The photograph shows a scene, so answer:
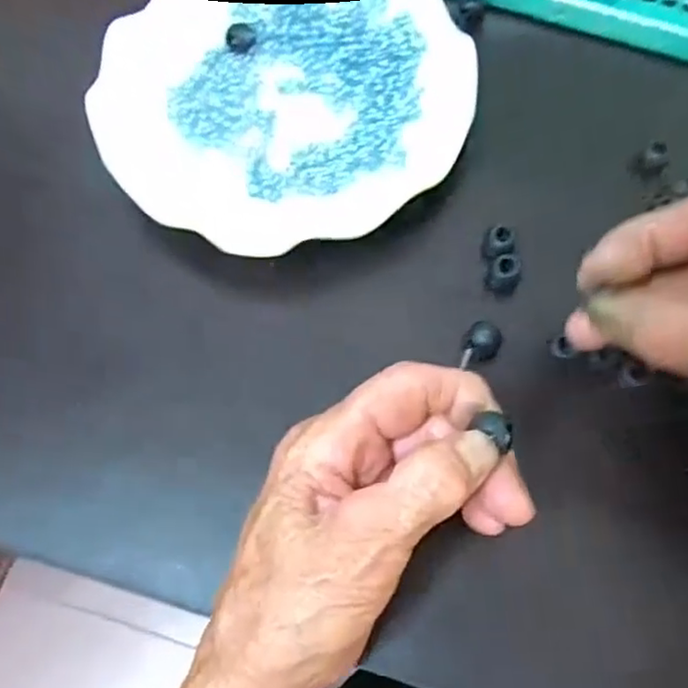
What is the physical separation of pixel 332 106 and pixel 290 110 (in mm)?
22

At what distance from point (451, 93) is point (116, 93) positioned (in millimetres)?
167

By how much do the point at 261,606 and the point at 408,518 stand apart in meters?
0.05

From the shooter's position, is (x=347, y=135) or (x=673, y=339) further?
(x=347, y=135)

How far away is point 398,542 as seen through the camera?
0.20 meters

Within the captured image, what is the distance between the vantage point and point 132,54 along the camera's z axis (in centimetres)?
34.0

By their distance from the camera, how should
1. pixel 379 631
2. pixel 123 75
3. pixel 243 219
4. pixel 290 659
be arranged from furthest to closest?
1. pixel 123 75
2. pixel 243 219
3. pixel 379 631
4. pixel 290 659

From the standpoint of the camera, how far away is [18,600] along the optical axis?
3.190 ft

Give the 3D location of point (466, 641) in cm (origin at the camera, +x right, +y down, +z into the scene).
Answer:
(4.8, 11.7, 25.8)

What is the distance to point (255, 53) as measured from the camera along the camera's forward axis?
350 millimetres

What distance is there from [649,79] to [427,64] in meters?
0.13

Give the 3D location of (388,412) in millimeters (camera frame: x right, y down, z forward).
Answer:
(15, 23, 224)

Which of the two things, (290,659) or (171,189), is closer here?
(290,659)

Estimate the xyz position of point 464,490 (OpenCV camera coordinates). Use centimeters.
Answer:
(3.7, 4.6, 20.3)

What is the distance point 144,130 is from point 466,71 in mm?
163

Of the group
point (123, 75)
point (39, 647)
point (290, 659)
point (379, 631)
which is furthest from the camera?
point (39, 647)

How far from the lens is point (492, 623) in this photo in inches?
10.36

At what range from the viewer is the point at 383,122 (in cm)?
32.7

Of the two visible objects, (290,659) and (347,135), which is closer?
(290,659)

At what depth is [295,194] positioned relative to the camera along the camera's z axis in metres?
0.31

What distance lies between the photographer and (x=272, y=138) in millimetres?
331

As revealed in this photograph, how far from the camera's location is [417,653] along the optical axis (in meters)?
0.25

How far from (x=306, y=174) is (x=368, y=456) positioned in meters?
0.15
